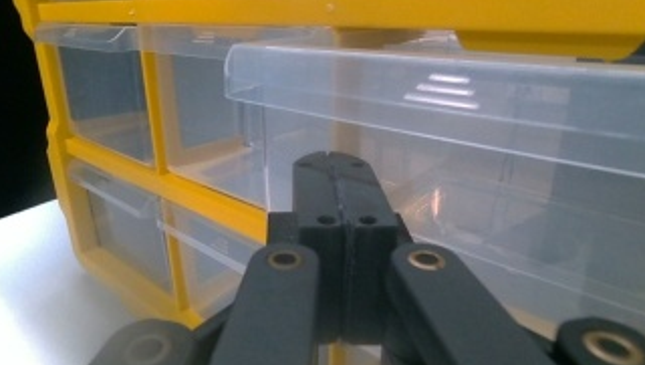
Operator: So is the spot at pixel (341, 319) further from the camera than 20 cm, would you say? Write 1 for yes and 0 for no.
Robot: 0
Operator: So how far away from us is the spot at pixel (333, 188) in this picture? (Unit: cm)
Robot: Approx. 11.0 cm.
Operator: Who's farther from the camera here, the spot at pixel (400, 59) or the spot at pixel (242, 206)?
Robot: The spot at pixel (242, 206).
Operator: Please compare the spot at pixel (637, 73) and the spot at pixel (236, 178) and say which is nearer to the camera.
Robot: The spot at pixel (637, 73).
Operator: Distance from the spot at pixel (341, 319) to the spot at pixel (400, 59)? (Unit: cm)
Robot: Approx. 5.5 cm.
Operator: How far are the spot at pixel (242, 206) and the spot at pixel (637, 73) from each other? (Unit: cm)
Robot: Approx. 16.4 cm.
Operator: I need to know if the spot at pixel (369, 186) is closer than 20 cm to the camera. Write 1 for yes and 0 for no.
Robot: 1
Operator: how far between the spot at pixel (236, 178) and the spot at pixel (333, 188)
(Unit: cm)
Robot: Approx. 10.8 cm.
